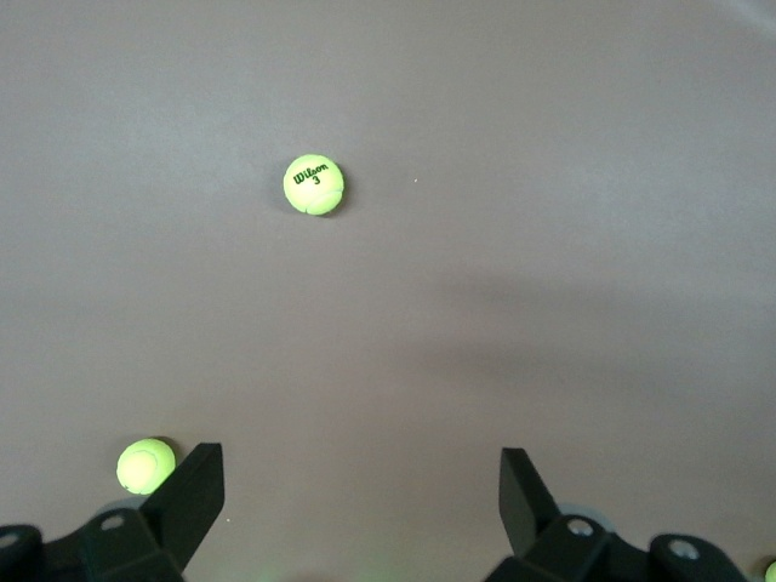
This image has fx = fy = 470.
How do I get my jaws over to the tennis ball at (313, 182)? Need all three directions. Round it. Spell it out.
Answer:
Left: eight centimetres, up: sixteen centimetres, forward: thirty-seven centimetres
